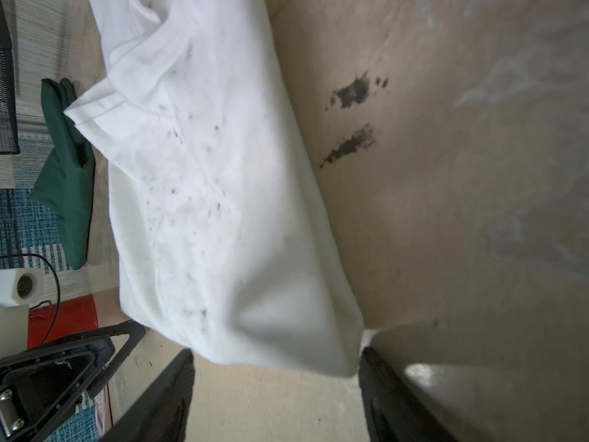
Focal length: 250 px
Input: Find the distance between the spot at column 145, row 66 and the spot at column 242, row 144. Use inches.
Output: 3.1 inches
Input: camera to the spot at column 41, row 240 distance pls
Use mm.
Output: 587 millimetres
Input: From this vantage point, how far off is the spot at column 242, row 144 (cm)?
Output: 9.5 centimetres
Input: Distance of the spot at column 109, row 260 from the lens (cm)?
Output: 36.6 centimetres
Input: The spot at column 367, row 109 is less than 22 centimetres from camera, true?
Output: yes
